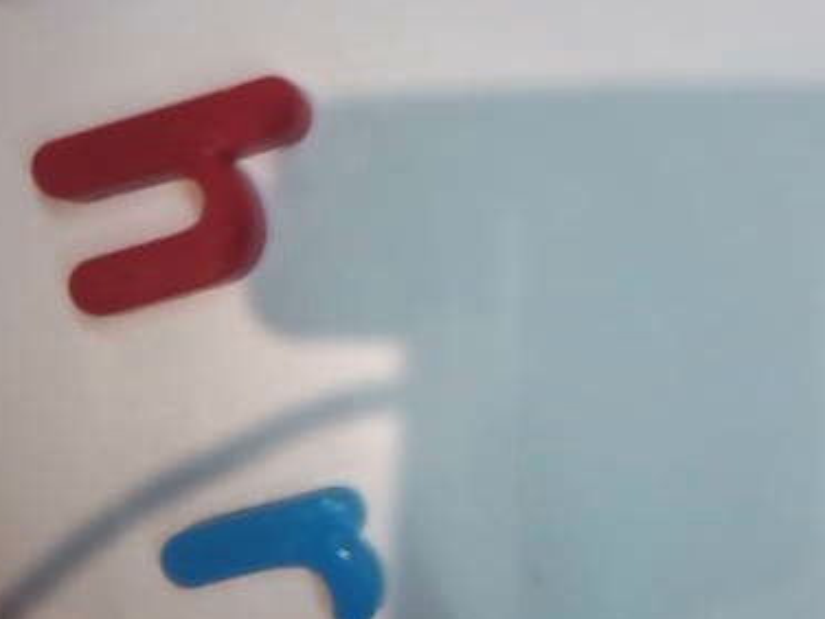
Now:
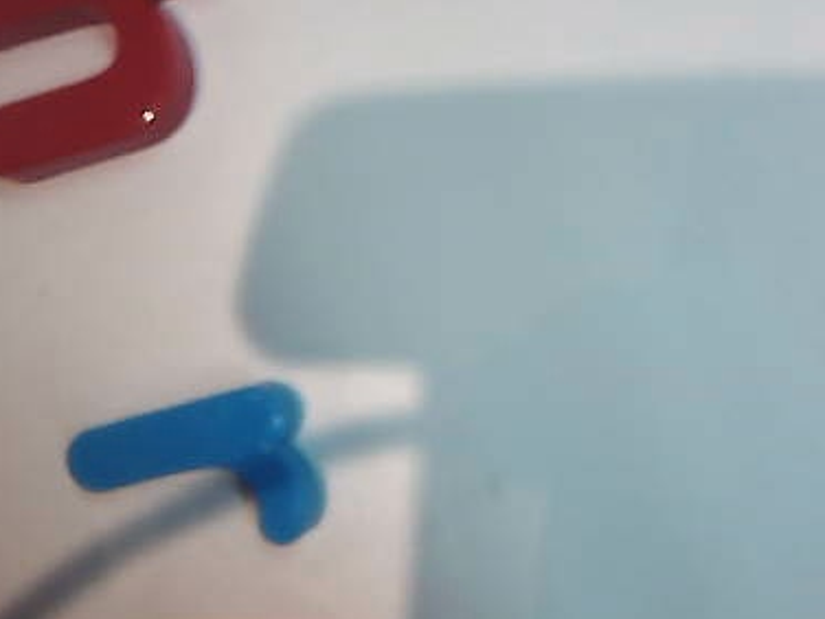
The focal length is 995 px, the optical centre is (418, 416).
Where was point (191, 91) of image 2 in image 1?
[265, 235]
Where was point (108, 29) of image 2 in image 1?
[195, 191]
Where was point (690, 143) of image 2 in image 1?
[695, 278]
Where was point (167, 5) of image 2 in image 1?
[242, 164]
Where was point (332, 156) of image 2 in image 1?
[387, 292]
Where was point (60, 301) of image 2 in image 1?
[149, 420]
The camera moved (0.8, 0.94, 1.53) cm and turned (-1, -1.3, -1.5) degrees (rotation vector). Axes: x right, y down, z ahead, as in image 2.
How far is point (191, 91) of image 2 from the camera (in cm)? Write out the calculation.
In image 1: (265, 235)
Lens distortion: small
Without the rotation = (265, 235) rotated by (1, 1.3, 1.5) degrees = (293, 214)
Disparity in y = 214 - 91 = 123 px
Pixels from centre = 214 - 416 = -202 px
Depth = (focal length × move down - pixels from centre × move ahead) / disparity = (995 × 0.94 - (-202) × 1.53) / 123 = (935.3 - (-309.06)) / 123 = 1244.36 / 123 = 10.1 cm
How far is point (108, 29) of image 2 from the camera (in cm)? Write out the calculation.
In image 1: (195, 191)
Lens distortion: small
Without the rotation = (195, 191) rotated by (1, 1.3, 1.5) degrees = (224, 168)
Disparity in y = 168 - 29 = 139 px
Pixels from centre = 168 - 416 = -248 px
Depth = (focal length × move down - pixels from centre × move ahead) / disparity = (995 × 0.94 - (-248) × 1.53) / 139 = (935.3 - (-379.44)) / 139 = 1314.74 / 139 = 9.5 cm
